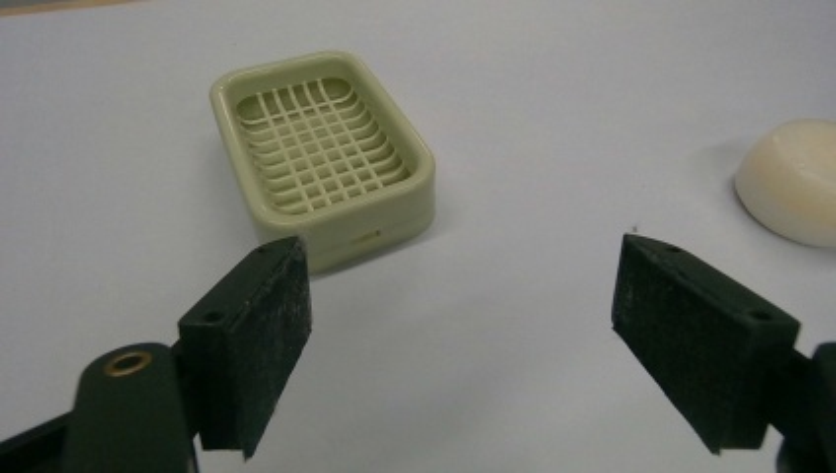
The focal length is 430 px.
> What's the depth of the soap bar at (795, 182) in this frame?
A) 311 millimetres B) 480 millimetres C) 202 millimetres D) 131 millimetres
C) 202 millimetres
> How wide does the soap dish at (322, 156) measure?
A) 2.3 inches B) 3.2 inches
B) 3.2 inches
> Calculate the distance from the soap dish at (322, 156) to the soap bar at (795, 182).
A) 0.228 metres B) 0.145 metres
A) 0.228 metres
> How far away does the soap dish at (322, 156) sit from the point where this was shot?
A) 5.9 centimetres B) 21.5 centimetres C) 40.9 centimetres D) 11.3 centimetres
B) 21.5 centimetres
